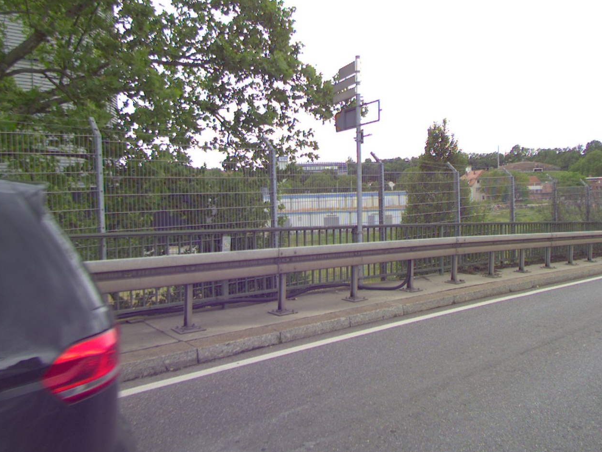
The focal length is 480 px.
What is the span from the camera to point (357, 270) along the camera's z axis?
694 cm

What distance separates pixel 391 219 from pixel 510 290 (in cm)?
243

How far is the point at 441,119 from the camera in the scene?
47.6 feet

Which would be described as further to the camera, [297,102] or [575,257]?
[575,257]

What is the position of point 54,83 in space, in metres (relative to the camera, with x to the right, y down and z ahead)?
(-4.29, -2.39, 8.16)

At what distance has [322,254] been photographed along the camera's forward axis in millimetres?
6433

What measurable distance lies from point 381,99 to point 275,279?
3621mm

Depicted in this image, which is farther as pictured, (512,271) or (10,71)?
(512,271)

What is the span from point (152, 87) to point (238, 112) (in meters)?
2.40

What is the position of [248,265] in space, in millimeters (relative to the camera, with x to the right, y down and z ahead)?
(-608, 436, 5530)

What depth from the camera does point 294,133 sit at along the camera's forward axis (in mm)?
10812

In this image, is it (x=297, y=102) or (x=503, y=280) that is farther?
(x=297, y=102)

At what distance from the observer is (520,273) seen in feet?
32.1

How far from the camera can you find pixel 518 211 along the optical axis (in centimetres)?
1198

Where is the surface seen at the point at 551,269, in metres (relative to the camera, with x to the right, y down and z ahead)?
(5.49, 0.91, 10.59)

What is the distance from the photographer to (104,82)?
7.52m

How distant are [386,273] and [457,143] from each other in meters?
7.38

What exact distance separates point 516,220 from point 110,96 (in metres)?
9.17

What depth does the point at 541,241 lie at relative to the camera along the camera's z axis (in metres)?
10.6

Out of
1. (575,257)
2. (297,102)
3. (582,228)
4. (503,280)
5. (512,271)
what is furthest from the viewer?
(582,228)

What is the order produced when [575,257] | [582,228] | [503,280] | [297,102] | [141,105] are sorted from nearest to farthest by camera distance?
[141,105]
[503,280]
[297,102]
[575,257]
[582,228]

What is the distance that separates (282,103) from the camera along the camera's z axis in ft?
40.0

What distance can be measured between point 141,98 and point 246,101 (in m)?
2.50
